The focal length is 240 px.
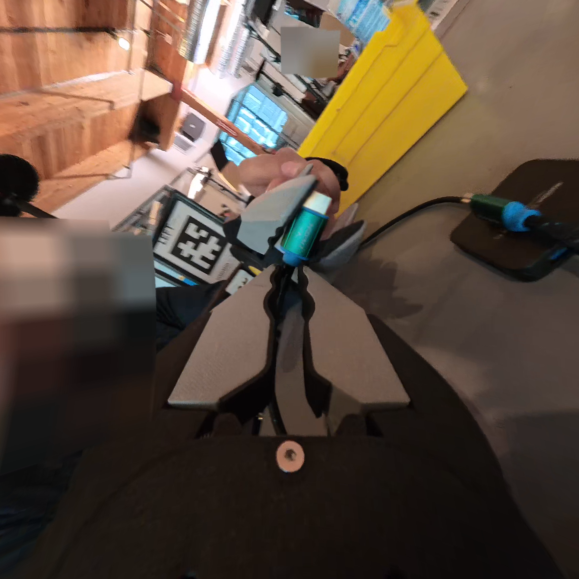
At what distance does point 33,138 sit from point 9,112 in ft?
2.001

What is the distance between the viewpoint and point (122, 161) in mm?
4407

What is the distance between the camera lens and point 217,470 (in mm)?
47

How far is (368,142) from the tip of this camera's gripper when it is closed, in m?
0.257

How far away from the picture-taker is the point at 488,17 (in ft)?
1.013

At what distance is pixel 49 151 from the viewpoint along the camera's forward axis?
3.254 meters

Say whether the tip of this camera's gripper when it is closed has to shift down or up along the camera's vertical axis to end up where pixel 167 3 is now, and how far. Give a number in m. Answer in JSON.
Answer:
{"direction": "up", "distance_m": 4.155}

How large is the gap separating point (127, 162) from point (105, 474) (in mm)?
5800

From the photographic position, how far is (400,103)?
277mm

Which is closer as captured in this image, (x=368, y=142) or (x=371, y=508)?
(x=371, y=508)

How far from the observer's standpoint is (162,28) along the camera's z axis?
3.806m

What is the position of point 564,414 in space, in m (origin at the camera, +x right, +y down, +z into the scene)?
(0.107, 0.049, 0.095)

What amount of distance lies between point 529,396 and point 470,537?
99mm

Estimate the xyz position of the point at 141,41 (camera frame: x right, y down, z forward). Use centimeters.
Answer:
(-222.7, -373.9, 365.8)

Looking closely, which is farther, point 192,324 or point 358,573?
point 192,324

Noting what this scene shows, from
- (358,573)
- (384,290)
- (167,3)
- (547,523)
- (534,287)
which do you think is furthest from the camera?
(167,3)

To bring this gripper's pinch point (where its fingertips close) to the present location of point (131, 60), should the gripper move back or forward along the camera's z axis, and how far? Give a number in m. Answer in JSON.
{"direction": "forward", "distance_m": 3.548}

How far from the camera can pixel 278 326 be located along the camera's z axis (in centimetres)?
40.1

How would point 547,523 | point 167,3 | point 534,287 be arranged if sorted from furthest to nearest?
point 167,3, point 534,287, point 547,523

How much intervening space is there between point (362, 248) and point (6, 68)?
161.19 inches

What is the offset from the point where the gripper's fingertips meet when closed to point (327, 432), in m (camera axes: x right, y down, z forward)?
(0.030, 0.128, 0.040)

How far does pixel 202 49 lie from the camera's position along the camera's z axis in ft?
12.146

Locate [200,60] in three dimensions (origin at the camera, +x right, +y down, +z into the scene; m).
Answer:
(-1.406, -3.607, 3.821)

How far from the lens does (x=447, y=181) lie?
0.725 ft

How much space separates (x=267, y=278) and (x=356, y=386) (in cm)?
6.5

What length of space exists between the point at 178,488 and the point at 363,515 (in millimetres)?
34
